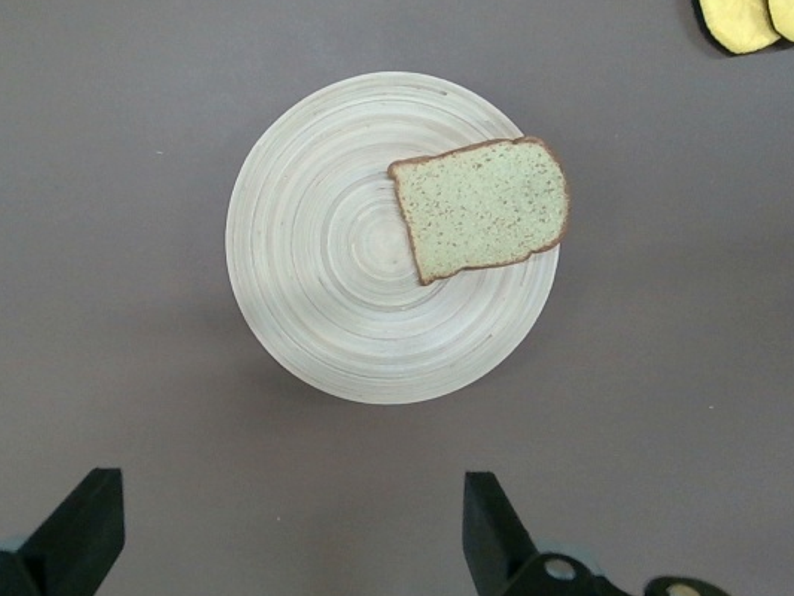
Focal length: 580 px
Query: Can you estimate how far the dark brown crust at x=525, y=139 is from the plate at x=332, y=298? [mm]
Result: 220 millimetres.
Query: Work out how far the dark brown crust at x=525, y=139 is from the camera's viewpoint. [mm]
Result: 477 millimetres.
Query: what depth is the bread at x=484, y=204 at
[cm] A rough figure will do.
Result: 50 centimetres.
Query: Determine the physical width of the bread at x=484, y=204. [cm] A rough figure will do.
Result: 14 centimetres.
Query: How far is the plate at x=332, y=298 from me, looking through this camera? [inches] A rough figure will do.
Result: 22 inches.
